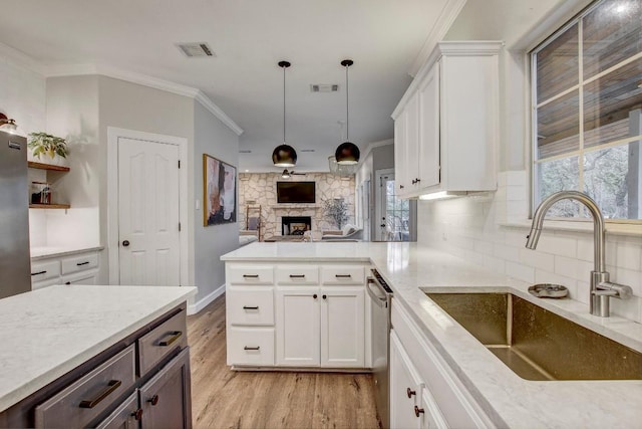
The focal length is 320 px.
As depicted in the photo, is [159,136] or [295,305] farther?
[159,136]

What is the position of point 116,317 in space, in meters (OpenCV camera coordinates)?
(-0.65, 0.33, 1.01)

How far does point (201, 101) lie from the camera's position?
4.04 m

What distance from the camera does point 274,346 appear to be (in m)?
2.35

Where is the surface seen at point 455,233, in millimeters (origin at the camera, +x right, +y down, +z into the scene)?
(972, 137, 2299)

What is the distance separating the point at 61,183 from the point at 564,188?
13.6 feet

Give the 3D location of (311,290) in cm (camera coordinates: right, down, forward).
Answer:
(-7, 56, 233)

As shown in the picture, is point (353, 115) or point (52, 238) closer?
point (52, 238)

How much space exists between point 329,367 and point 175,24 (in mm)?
2940

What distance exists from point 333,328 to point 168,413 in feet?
4.44

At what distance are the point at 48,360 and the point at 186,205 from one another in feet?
10.6

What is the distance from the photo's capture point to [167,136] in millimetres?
3684

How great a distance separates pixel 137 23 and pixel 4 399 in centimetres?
285

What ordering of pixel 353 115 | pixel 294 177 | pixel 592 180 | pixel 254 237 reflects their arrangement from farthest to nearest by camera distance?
pixel 294 177, pixel 254 237, pixel 353 115, pixel 592 180

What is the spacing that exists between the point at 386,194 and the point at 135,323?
624 centimetres

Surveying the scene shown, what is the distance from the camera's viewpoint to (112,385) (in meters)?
0.89

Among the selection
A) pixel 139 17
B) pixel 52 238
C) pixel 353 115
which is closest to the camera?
pixel 139 17

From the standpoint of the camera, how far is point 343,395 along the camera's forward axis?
2141 mm

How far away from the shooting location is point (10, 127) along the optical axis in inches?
101

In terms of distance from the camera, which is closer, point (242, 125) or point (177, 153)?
point (177, 153)

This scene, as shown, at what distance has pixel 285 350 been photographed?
235 cm

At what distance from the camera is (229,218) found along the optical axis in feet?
16.9

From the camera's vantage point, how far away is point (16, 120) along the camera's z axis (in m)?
2.98
